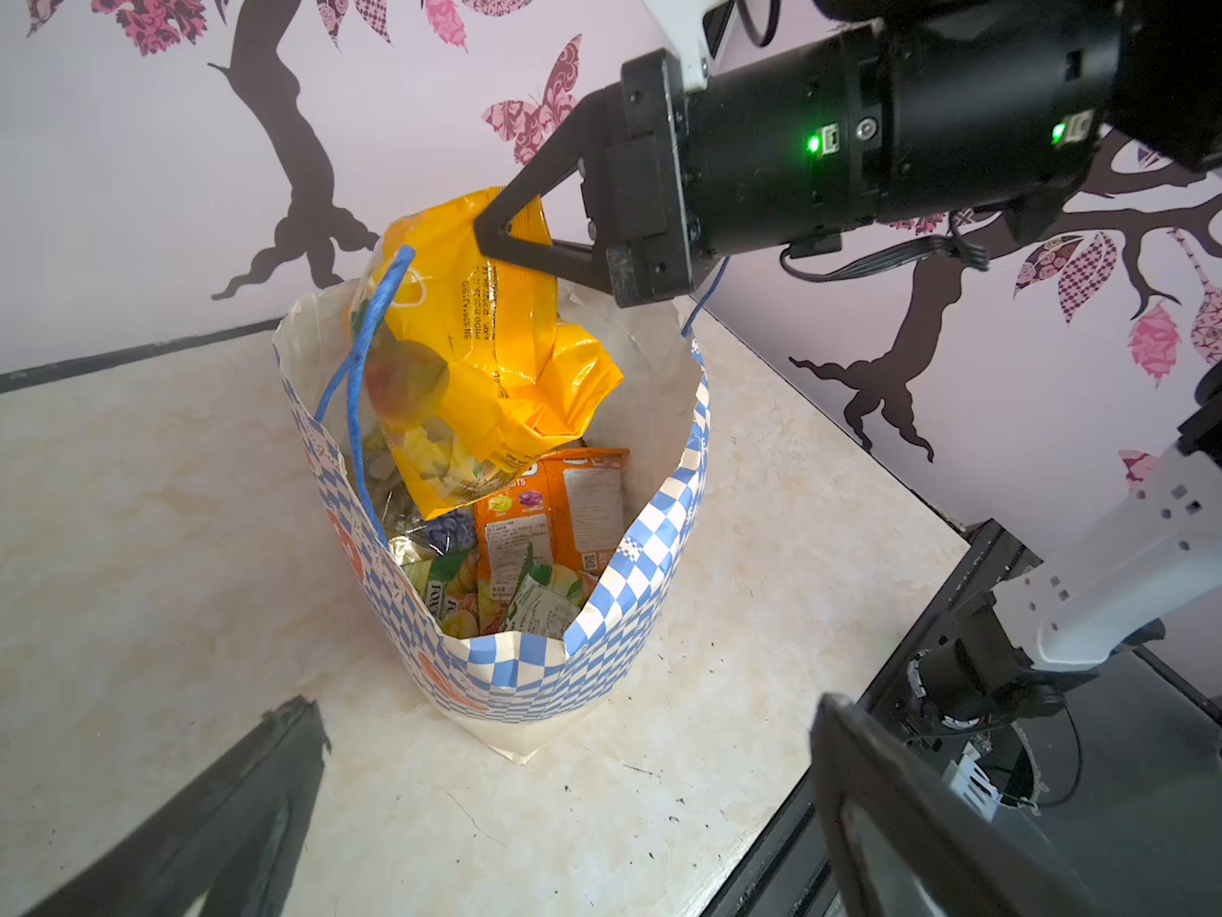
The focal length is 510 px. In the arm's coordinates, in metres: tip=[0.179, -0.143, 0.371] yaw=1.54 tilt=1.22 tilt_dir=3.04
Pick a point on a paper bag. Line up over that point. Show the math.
Paper bag: pixel (532, 673)
Going straight down, the gripper lands at: (455, 883)
Error right in the image ≈ 0.013 m
Error up in the image ≈ 0.051 m
Image right, in the arm's axes = (cos(yaw), sin(yaw)) = (cos(1.54), sin(1.54)) = (0.031, 1.000)
Image up, in the arm's axes = (-sin(yaw), cos(yaw)) = (-1.000, 0.031)
Move = error right * image right + error up * image up = 0.013 * (0.031, 1.000) + 0.051 * (-1.000, 0.031) = (-0.051, 0.015) m
Goal = tip + move = (0.179, -0.143) + (-0.051, 0.015) = (0.128, -0.128) m
Distance to move = sqrt((-0.051)^2 + 0.015^2) = 0.053 m
Lined up already (within 0.02 m)? 0.053 >= 0.02, so no
